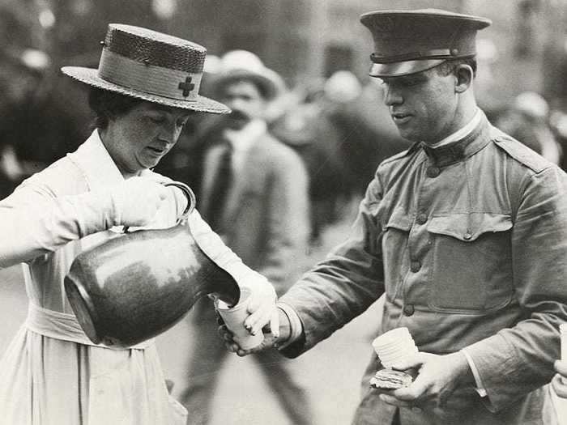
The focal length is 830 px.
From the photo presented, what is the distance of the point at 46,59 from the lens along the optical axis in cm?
257

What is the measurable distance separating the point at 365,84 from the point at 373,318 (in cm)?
83

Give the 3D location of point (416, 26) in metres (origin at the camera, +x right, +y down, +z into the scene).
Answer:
(0.30, -0.42, 1.87)

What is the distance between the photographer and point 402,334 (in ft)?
5.77

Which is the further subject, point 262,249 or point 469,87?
point 262,249

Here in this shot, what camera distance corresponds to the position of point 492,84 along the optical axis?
288 centimetres

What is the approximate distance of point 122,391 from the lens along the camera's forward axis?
1.62m

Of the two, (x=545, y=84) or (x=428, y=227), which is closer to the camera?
(x=428, y=227)

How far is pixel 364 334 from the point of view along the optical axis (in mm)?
2916

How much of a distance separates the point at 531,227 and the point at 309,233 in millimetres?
1324

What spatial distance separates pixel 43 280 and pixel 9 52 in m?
1.19

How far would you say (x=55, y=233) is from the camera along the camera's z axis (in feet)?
4.70

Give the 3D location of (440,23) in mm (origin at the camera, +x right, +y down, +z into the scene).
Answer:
(352, -426, 1867)

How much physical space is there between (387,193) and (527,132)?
3.49 ft

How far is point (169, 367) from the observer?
110 inches

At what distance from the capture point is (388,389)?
1.74 metres

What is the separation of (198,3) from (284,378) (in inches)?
51.3

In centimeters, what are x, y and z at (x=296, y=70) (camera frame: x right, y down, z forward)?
(5, -50, 290)

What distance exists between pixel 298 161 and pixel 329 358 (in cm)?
71

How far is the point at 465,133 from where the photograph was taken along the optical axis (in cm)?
186

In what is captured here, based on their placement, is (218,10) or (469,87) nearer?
(469,87)
